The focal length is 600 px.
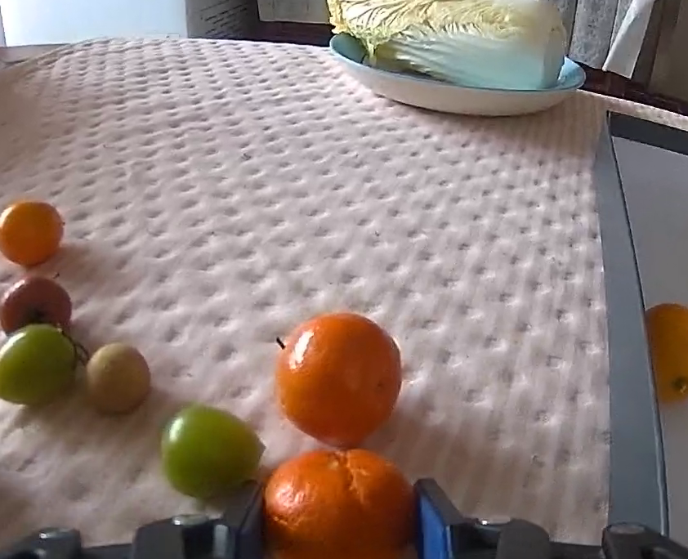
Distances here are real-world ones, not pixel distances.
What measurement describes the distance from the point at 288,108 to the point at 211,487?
12.61 inches

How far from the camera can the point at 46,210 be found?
0.260 metres

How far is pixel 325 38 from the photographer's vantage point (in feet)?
5.988

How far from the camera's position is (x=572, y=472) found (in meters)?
0.177

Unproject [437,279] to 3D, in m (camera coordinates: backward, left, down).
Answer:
(-0.260, -0.040, 0.000)

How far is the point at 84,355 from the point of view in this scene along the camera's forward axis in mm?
214

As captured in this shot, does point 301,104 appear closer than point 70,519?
No

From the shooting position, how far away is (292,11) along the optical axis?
1806 mm

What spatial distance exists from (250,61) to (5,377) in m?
0.410

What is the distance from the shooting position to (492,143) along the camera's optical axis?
38.5 cm

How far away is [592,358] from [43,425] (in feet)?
0.672

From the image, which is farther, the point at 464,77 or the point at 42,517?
the point at 464,77

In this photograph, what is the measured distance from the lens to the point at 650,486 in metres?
0.128

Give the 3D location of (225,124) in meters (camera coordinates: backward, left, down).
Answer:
(-0.396, 0.079, -0.105)

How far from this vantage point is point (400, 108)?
42.8 centimetres

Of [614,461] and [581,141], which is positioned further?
[581,141]

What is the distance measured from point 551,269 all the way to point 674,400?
0.311 ft

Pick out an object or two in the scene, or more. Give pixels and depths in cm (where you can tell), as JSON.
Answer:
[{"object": "grey box", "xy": [626, 334]}, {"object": "cabbage", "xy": [448, 36], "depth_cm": 42.2}, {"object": "mandarin", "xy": [336, 512], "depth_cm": 11.9}, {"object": "small orange", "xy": [27, 231], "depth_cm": 25.2}, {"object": "yellow-orange fruit", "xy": [677, 352], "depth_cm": 18.5}]
